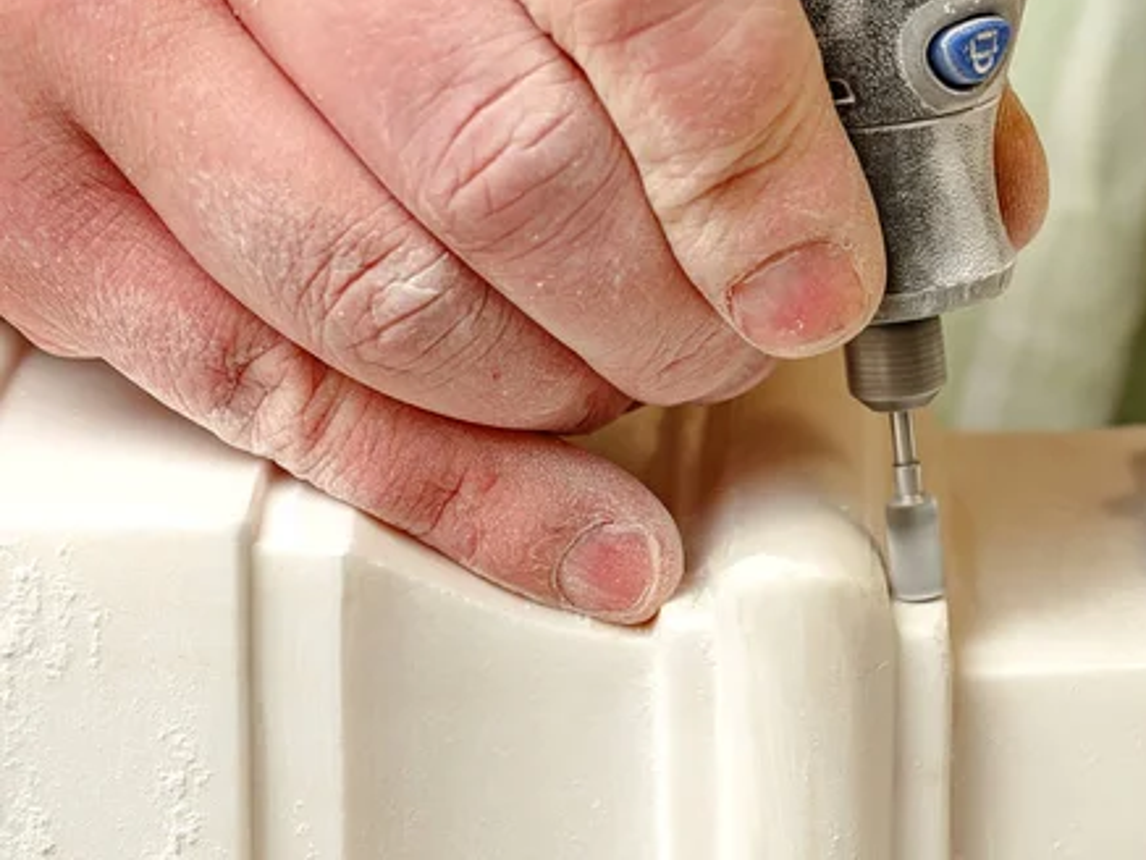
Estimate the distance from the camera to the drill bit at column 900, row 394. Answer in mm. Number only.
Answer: 381
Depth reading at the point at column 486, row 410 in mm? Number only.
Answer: 377
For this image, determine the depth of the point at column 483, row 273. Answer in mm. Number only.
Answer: 358
